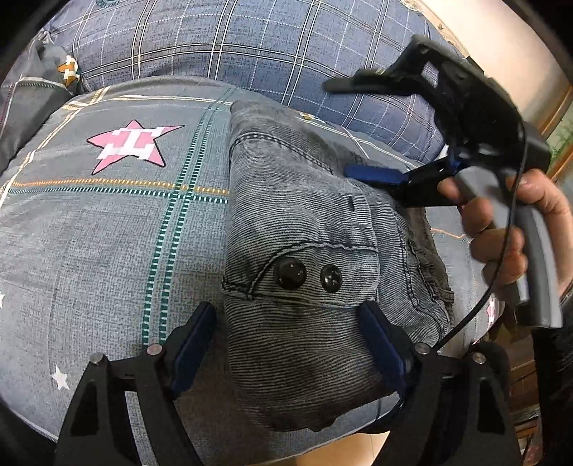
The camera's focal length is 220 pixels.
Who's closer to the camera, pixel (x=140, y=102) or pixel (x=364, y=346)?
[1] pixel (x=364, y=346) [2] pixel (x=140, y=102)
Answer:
[1]
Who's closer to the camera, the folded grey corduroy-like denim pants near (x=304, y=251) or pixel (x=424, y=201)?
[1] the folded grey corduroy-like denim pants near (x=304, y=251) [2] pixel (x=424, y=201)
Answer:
[1]
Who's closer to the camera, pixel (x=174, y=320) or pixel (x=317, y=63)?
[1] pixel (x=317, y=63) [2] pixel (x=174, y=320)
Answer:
[2]
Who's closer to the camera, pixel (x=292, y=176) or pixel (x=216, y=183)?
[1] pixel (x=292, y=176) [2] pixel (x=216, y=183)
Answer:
[1]
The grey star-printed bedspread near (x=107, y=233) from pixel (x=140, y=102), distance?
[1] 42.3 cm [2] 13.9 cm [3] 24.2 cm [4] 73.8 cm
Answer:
[3]
